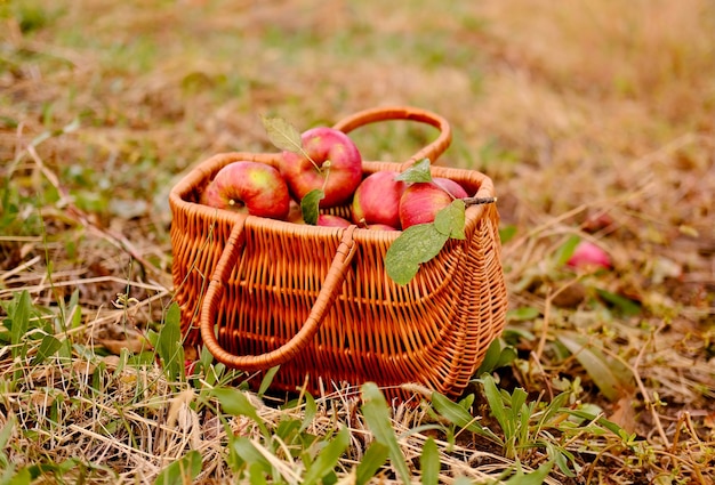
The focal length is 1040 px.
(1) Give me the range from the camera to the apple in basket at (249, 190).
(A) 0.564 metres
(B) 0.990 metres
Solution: B
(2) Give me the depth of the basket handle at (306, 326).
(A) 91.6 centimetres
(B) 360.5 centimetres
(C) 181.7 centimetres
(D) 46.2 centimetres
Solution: A
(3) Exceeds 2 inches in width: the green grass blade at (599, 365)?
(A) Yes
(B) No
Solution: B
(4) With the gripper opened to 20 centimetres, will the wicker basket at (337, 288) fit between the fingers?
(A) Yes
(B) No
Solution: B
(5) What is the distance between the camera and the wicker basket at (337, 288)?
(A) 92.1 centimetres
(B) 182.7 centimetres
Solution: A
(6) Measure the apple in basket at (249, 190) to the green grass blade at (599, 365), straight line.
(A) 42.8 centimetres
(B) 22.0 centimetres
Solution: A
